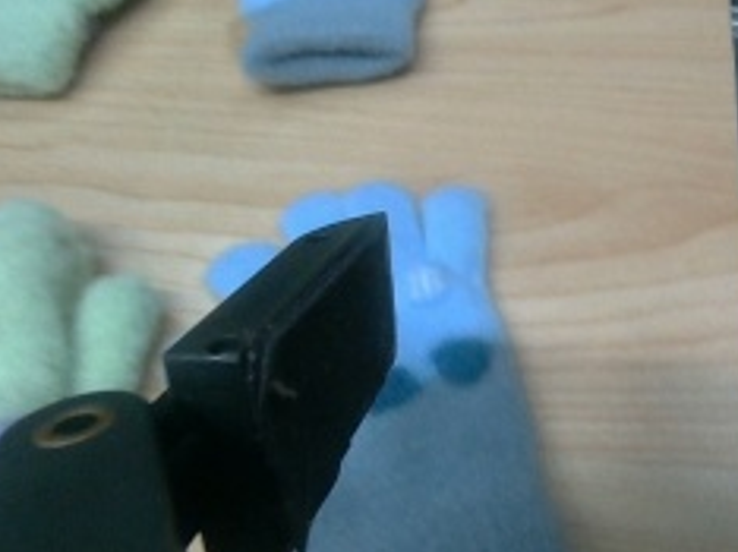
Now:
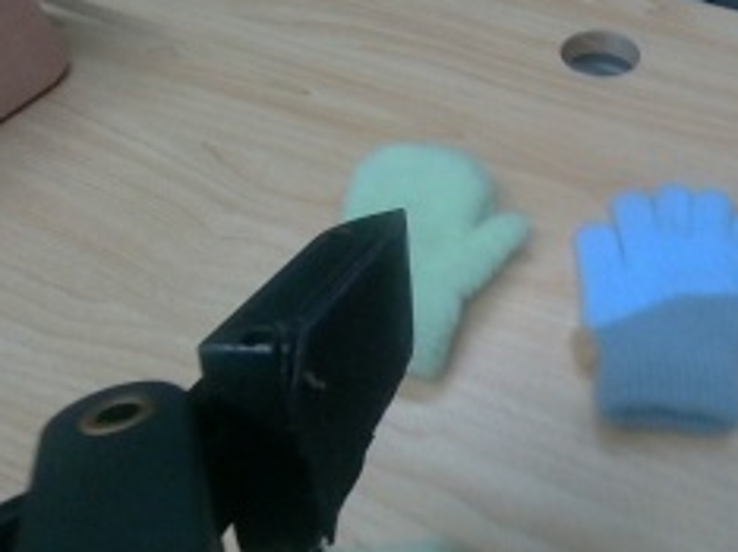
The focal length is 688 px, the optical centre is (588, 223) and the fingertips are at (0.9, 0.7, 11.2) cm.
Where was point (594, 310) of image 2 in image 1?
[250, 0]
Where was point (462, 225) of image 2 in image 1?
out of view
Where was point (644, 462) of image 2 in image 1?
[310, 116]
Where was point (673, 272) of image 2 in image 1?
out of view
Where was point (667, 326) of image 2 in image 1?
out of view
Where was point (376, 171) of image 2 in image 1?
out of view
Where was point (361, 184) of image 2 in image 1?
out of view
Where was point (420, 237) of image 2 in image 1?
out of view
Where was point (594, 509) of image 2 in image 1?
[251, 164]
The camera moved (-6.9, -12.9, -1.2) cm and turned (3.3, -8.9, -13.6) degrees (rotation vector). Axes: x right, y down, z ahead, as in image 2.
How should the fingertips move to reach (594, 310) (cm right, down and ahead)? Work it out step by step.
Same point in image 1: (250, 0)
Lens distortion: small
Without the rotation = (250, 0) rotated by (-3.3, 8.9, 13.6) degrees = (430, -2)
Shift in y = -2 - 310 = -312 px
Pixels from centre = -2 - 223 = -225 px
Depth = (focal length · move down - pixels from centre · move ahead) / shift = (688 · (-12.9) - (-225) · (-1.2)) / (-312) = (-8875.2 - 270) / (-312) = -9145.2 / (-312) = 29.3 cm
Right of the camera = (x - centre x) · depth / focal length = (594 - 588) · 29.3 / 688 = 0.3 cm
Down from the camera = (y - centre y) · depth / focal length = (310 - 223) · 29.3 / 688 = 3.7 cm
From the fingertips = (right, down, depth) - fingertips = (0.3, 3.7, 29.3) - (0.9, 0.7, 11.2) = (-0.6, 3.0, 18.1) cm
Would closing now pinch that exact spot? no
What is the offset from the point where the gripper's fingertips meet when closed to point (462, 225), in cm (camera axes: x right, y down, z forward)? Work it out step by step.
Same point in image 1: out of view, so can't triangulate
Depth by eye ≈ 30.3 cm
Right of the camera = (x - centre x) · depth / focal length = (462 - 588) · 30.3 / 688 = -5.5 cm
Down from the camera = (y - centre y) · depth / focal length = (225 - 223) · 30.3 / 688 = 0.1 cm
From the fingertips = (right, down, depth) - fingertips = (-5.5, 0.1, 30.3) - (0.9, 0.7, 11.2) = (-6.4, -0.6, 19.1) cm
Would closing now pinch that exact spot? no
